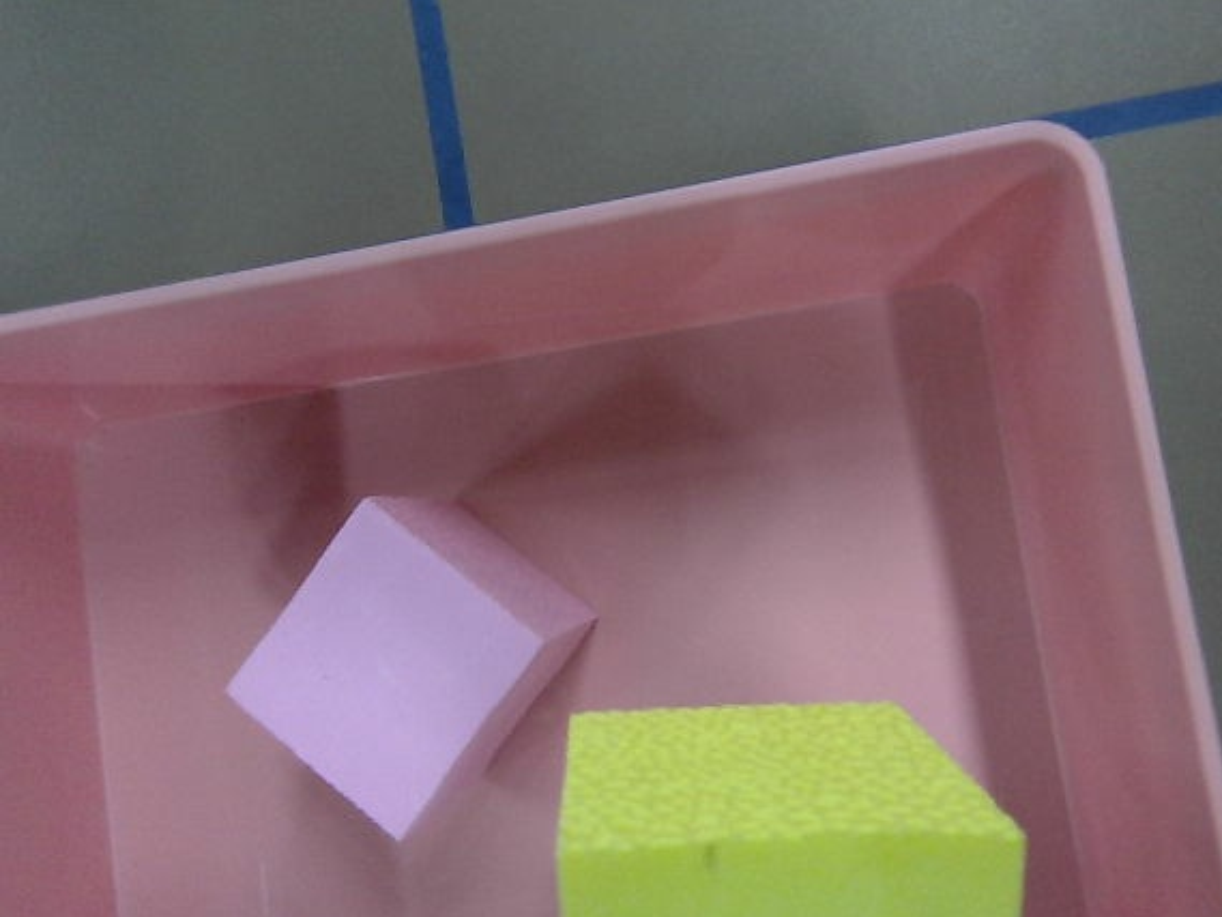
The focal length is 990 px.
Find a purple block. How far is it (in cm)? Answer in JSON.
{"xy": [413, 647], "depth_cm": 25.4}
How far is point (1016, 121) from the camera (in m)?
0.302
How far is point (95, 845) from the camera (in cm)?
32.0
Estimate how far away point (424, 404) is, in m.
0.319
